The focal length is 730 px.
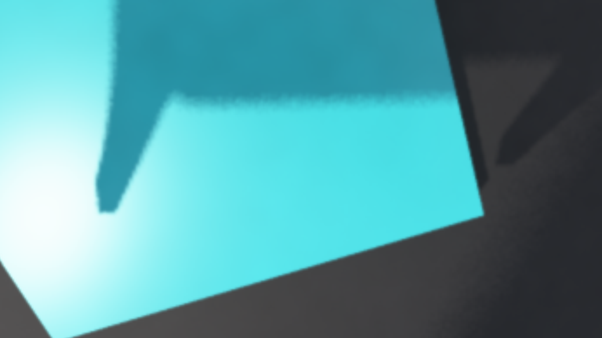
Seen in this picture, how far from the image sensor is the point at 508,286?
15.5cm

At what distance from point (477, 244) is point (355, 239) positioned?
0.090 ft

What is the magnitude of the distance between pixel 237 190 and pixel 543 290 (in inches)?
2.79

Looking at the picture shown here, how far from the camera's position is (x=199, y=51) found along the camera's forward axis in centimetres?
11.7

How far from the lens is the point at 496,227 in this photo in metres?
0.147

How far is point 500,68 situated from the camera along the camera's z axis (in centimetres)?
12.9

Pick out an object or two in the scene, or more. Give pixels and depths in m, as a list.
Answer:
- tile [155, 58]: 0.117 m

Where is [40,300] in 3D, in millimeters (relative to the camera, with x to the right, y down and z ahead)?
(-50, 25, 140)

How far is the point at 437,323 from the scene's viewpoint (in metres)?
0.159

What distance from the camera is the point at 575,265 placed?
0.154 m

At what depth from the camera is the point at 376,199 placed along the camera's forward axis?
13.4cm

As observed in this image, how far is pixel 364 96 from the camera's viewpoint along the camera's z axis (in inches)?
4.85

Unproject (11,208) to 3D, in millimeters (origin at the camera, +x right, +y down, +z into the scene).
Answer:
(-52, 7, 129)
